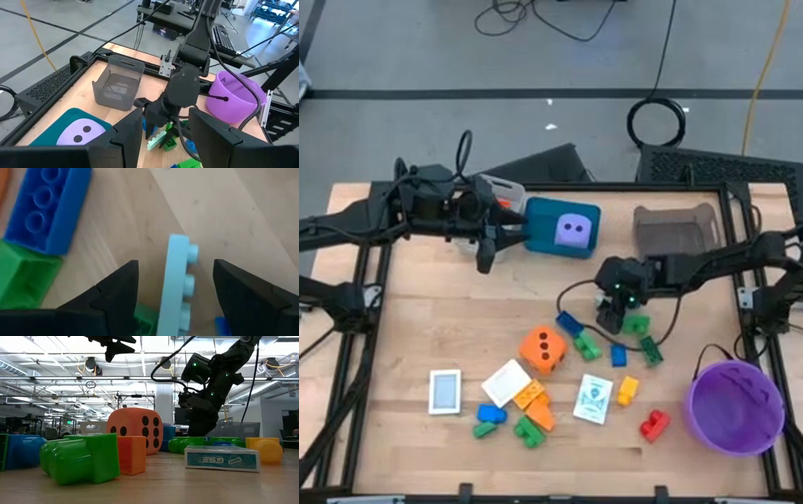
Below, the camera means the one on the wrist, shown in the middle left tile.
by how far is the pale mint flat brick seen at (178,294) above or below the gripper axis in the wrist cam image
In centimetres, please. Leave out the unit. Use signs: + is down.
0.2
